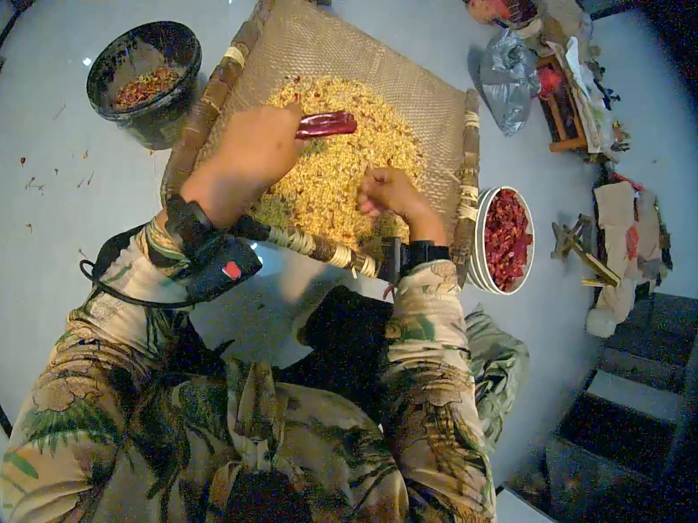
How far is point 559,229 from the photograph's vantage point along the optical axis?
4.543 feet

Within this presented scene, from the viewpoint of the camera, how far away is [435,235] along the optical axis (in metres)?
0.365

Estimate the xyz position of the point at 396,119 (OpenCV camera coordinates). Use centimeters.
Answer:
(11.7, -31.8, 54.3)

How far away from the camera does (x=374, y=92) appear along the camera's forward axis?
0.519 m

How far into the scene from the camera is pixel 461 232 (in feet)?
1.705

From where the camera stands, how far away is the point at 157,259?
18.8cm

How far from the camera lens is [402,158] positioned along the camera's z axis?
528mm

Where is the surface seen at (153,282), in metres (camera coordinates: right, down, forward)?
(-0.166, 0.019, 0.186)

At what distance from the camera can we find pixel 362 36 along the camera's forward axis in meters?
0.484

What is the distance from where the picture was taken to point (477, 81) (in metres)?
0.970

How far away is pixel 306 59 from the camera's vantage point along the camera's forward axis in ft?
1.454
